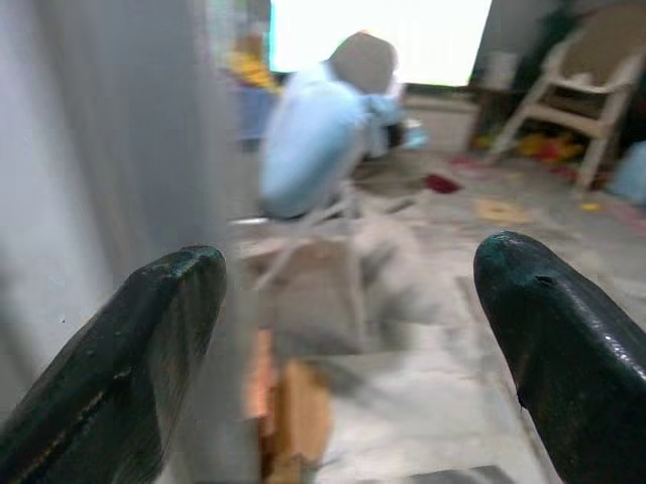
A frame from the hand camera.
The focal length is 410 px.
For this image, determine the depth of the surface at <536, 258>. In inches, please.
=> Its depth is about 3.2 inches.
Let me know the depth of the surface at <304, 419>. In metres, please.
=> 0.863 metres.
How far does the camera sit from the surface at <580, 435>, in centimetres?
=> 6.4 centimetres.
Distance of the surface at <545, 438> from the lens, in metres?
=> Its depth is about 0.074 metres.
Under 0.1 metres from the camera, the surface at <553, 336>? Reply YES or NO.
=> YES.
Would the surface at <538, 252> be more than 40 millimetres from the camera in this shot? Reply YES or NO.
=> YES.
